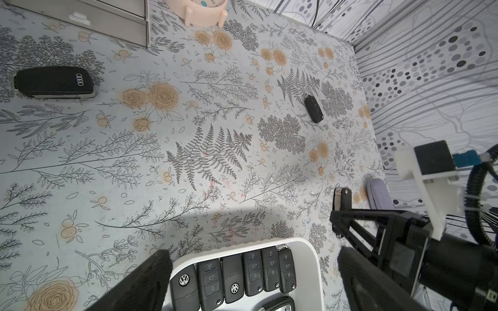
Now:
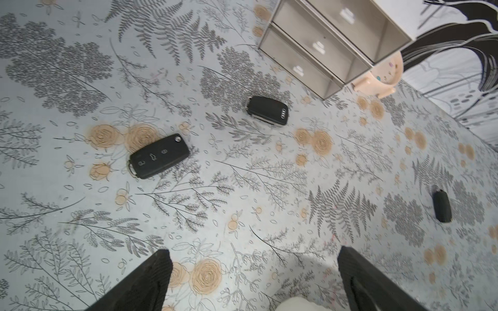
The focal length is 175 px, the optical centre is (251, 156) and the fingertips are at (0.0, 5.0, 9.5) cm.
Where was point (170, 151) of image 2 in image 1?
out of view
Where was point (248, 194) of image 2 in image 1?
[77, 190]
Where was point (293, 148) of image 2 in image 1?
[125, 115]
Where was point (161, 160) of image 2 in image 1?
out of view
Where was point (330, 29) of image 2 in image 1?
out of view
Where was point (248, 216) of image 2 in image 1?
[89, 213]
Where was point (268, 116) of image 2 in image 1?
[58, 89]
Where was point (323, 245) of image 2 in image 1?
[203, 196]
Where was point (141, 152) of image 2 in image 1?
out of view
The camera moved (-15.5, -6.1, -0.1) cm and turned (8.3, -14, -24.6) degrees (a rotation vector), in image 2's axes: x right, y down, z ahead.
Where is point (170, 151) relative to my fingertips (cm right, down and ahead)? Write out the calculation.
Match in image 1: out of view, so can't triangulate
Depth by eye ≈ 21.6 cm
Right of the camera = (x − centre x) × depth ÷ focal length = (170 − 251) × 21.6 ÷ 175 = -10.0 cm
Down from the camera = (y − centre y) × depth ÷ focal length = (151 − 156) × 21.6 ÷ 175 = -0.6 cm
Offset = (right, down, depth) − fingertips = (-10.0, -0.6, 21.6) − (0.0, 5.0, 9.5) = (-10.0, -5.6, 12.1) cm
Between the fingers? no
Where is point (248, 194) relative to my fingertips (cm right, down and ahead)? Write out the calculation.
Match in image 1: (77, 190)
Lens distortion: small
Corrected for the turn = (77, 190) rotated by (-8.3, 14, 24.6) degrees = (141, 152)
Shift in x = 141 − 248 = -107 px
Pixels from centre = 141 − 251 = -110 px
Depth = (focal length × move right − pixels from centre × move ahead) ÷ shift = (175 × (-15.5) − (-110) × (-0.1)) ÷ (-107) = (-2712.5 − 11) ÷ (-107) = -2723.5 ÷ (-107) = 25.5 cm
Right of the camera ≈ -0.5 cm
Down from the camera ≈ 5.1 cm
Offset = (right, down, depth) − fingertips = (-0.5, 5.1, 25.5) − (0.0, 5.0, 9.5) = (-0.5, 0.1, 16.0) cm
Between the fingers? no
